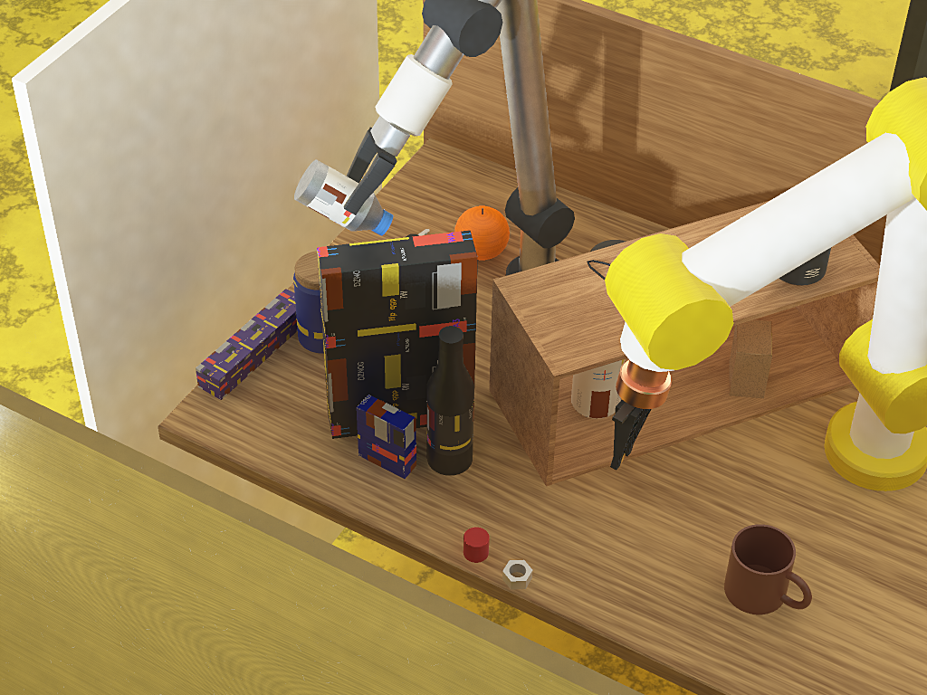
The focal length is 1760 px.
Find the distance between the box at pixel <393, 319> and the camera. Use a full sentence.
Answer: The camera is separated from the box at pixel <393, 319> by 2.19 m.
Give the depth of the nut at pixel <520, 568> relative to the camera. Use a full sentence.
Answer: The estimated depth of the nut at pixel <520, 568> from the camera is 2.18 m.
Estimate the camera's range to the cylinder at pixel <476, 545>. Use a full sentence.
Answer: The estimated depth of the cylinder at pixel <476, 545> from the camera is 2.17 m.
Find the depth of the spot at <811, 595>. Use a full sentence.
Answer: Looking through the camera, the spot at <811, 595> is about 2.10 m away.
I'd like the distance from the camera to the spot at <686, 387>. Use a full sentence.
Answer: Along the camera's viewing axis, the spot at <686, 387> is 2.39 m out.
If I'm looking through this camera, how far away is the spot at <136, 565>? Use a full sentence.
Answer: From the lens, the spot at <136, 565> is about 1.78 m away.
Does the spot at <264, 61> appear closer to the camera than the spot at <408, 565> in this picture? True or false?
Answer: True.
How much distance separates the camera from the spot at <64, 193>? Use a full sentence.
Answer: The distance between the lens and the spot at <64, 193> is 2.14 m.
